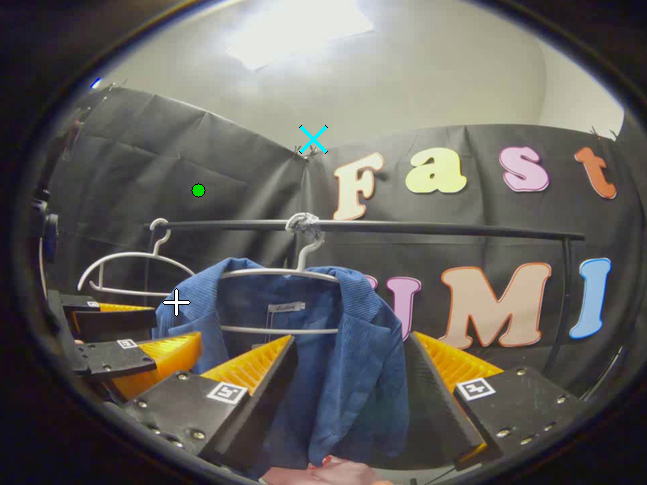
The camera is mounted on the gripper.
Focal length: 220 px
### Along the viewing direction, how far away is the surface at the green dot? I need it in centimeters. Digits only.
73

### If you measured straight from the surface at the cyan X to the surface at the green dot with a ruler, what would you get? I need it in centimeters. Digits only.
92

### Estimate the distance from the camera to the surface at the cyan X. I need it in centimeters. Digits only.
132

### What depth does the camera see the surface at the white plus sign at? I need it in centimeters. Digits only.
19

